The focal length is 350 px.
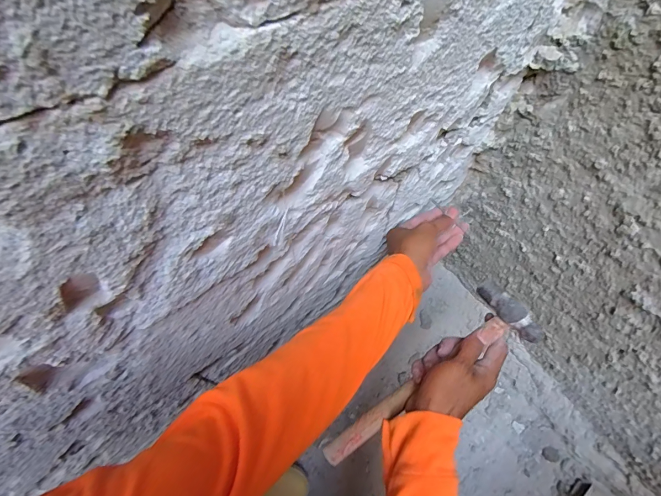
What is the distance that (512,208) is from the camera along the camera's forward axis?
19.62 inches

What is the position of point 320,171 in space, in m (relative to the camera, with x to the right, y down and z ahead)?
(-0.008, -0.061, 0.277)

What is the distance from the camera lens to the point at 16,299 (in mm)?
187

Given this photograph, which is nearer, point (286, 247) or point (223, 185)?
point (223, 185)

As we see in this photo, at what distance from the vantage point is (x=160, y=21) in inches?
5.40

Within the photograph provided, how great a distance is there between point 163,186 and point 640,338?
22.26 inches

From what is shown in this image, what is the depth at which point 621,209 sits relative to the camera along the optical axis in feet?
1.225

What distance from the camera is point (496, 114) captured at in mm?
415

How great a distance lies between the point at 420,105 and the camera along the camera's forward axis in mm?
293

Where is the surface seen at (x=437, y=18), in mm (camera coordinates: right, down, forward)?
(70, -151, 229)

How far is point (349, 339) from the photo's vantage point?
1.180 ft

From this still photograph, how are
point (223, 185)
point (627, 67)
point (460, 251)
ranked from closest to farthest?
1. point (223, 185)
2. point (627, 67)
3. point (460, 251)

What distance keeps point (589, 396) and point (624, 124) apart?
464mm

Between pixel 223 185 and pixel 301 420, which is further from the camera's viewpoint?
pixel 301 420

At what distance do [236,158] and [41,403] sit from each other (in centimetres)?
26.2

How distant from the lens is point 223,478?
10.23 inches

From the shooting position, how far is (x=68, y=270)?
0.634 feet

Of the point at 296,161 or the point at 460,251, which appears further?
the point at 460,251

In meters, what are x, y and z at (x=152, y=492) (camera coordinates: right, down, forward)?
(-0.113, 0.156, 0.222)

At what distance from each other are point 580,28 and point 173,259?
16.15 inches

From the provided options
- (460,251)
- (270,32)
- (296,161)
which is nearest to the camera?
(270,32)

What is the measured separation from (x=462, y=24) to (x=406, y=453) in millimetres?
393
